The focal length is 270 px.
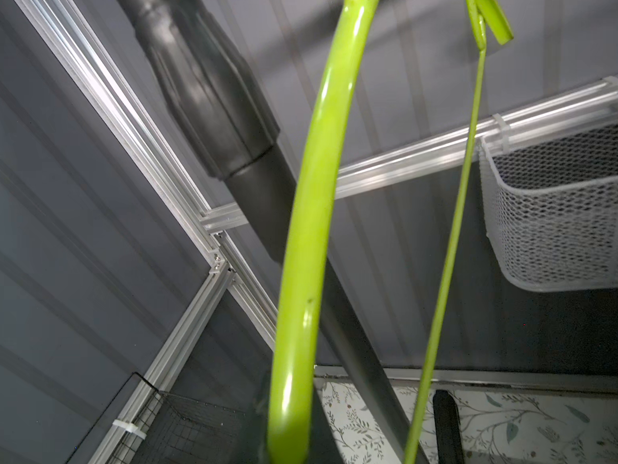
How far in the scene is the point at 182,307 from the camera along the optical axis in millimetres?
428

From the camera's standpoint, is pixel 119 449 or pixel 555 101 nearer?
pixel 119 449

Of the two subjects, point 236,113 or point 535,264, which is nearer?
point 236,113

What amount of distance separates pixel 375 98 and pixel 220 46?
10.94 inches

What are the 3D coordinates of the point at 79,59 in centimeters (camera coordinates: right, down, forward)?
(-30.6, -21.5, 32.8)

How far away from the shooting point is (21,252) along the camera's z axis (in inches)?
10.07

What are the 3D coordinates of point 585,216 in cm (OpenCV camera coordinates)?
(21.3, -1.1, 23.0)

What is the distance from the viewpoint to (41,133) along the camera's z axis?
0.290m

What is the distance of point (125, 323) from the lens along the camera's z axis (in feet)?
1.119

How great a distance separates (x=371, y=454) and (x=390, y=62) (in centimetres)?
60.4

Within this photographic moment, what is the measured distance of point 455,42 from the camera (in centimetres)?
27.8

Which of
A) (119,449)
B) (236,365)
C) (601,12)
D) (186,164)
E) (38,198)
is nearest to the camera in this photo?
(119,449)

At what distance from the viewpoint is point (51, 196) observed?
28.9 centimetres

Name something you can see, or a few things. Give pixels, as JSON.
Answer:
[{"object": "bare green hanger", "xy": [307, 240]}]

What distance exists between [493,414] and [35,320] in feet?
2.263

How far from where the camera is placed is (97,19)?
323 millimetres

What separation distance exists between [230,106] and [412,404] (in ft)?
0.356

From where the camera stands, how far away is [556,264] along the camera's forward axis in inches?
10.26
